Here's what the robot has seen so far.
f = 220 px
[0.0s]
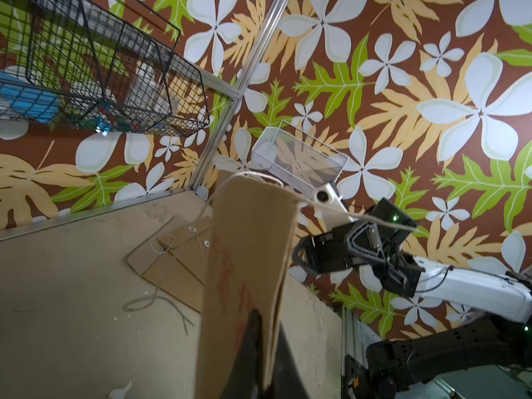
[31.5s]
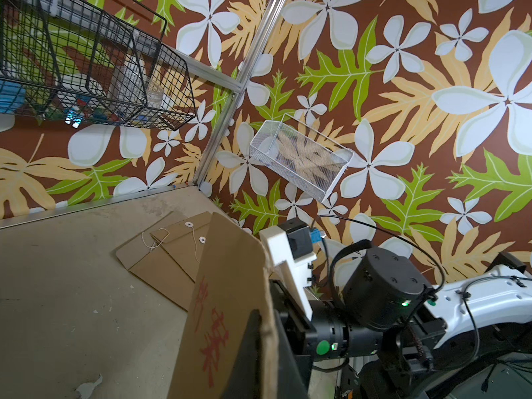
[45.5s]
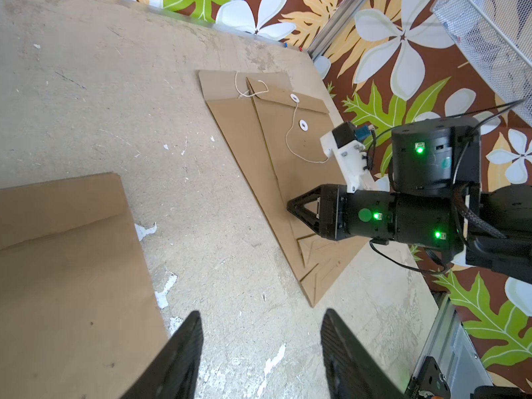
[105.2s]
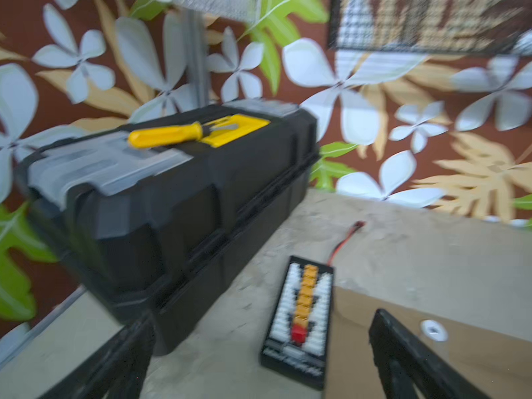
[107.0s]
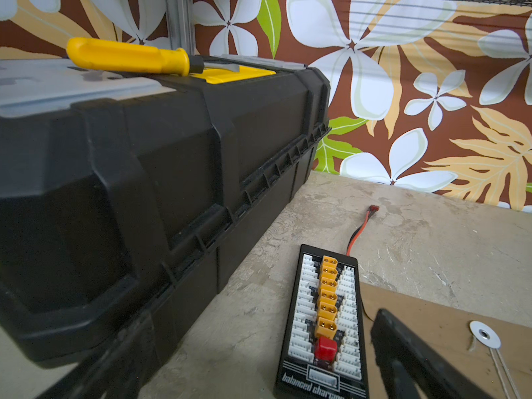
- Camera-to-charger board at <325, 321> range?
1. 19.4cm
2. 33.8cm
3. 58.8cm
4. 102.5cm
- 1
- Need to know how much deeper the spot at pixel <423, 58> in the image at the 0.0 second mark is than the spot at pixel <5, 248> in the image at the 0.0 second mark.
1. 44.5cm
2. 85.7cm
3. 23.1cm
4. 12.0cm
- 3
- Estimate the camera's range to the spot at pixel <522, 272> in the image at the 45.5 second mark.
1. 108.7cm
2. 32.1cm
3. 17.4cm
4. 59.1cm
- 3
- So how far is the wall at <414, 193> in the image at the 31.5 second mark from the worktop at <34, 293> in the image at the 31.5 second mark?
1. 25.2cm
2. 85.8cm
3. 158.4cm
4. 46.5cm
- 2
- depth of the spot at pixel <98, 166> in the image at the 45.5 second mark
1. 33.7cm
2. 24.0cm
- 2
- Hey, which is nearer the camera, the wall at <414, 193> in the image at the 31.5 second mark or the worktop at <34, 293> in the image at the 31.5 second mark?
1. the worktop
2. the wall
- 1
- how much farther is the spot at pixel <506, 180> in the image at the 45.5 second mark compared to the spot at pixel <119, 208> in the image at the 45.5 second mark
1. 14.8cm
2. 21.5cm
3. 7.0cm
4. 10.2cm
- 2
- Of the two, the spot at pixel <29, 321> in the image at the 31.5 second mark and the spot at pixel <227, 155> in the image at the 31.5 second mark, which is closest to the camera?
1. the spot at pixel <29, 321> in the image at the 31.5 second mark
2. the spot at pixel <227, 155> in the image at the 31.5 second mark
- 1
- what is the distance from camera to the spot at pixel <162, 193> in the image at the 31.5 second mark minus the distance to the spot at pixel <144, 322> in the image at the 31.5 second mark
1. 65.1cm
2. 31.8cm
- 2
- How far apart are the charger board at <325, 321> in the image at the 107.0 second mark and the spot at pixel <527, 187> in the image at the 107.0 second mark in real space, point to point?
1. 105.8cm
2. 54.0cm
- 2
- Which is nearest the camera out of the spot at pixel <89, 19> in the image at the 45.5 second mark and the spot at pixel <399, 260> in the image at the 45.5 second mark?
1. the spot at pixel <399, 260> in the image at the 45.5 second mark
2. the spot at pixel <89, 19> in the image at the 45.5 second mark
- 2
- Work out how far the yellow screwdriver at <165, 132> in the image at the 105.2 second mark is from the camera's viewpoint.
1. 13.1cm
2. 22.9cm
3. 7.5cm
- 2
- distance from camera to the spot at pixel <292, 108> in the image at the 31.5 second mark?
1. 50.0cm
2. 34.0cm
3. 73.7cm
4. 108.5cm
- 3
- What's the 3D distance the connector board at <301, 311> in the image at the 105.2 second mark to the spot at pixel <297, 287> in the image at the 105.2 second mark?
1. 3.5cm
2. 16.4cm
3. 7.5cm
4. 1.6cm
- 1
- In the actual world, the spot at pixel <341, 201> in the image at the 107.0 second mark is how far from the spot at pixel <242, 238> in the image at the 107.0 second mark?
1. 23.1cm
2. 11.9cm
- 1
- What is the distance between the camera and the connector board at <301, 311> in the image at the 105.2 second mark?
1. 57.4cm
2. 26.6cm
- 2
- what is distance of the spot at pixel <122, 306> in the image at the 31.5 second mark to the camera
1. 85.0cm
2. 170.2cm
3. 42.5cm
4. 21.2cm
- 3
